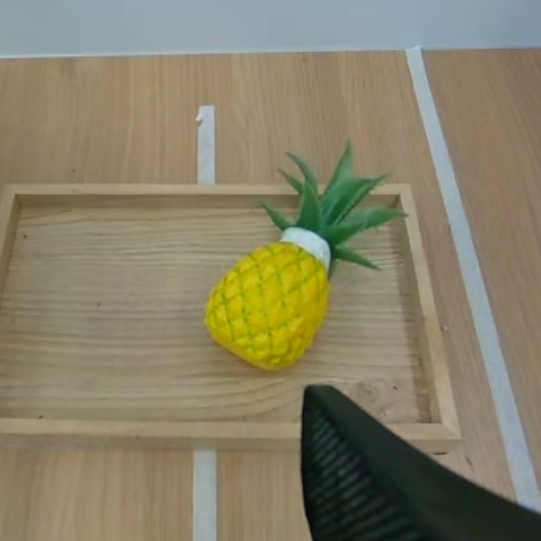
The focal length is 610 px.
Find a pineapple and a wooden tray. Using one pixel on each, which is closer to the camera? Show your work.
Pineapple: at (265, 311), depth ~ 29.9 cm
Wooden tray: at (91, 350), depth ~ 34.9 cm
Comparison: 29.9 < 34.9
Closer: pineapple
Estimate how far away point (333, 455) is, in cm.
9.6
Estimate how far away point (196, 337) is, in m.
0.351
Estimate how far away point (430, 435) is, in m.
0.302
